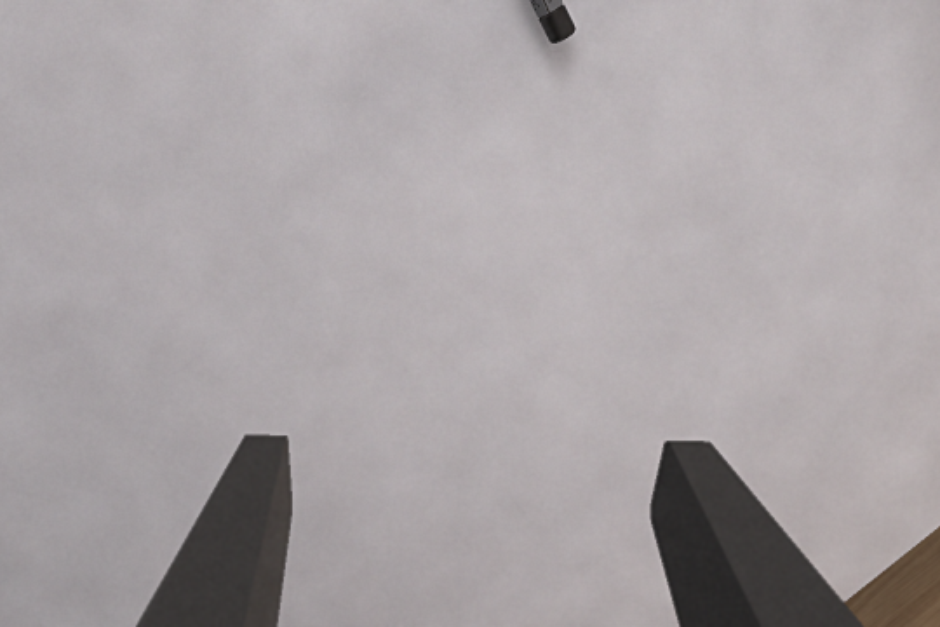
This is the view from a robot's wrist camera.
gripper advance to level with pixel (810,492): 23.0 centimeters
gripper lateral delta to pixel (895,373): right 22.0 centimeters
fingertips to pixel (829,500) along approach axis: 23.1 centimeters
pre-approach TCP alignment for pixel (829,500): right 19.7 centimeters, down 22.3 centimeters
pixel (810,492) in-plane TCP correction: right 18.7 centimeters, down 21.8 centimeters
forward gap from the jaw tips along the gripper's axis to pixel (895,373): 24.8 centimeters
